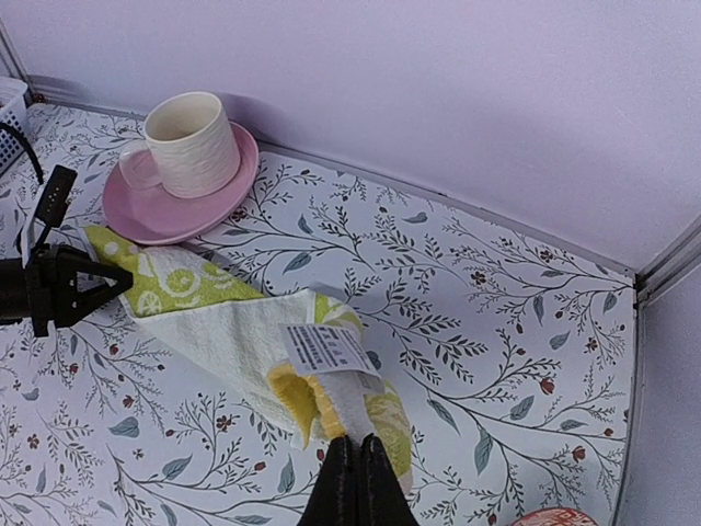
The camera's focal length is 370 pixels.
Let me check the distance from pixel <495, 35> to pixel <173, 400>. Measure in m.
Approx. 0.414 meters.
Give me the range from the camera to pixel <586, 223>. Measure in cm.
Approx. 36.8 centimeters.
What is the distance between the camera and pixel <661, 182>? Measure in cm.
Approx. 28.2 centimeters.
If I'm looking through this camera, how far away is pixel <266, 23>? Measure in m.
Approx. 0.319 meters.
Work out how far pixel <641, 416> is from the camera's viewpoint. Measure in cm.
Approx. 28.3 centimeters.
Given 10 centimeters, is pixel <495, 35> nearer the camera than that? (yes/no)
No.
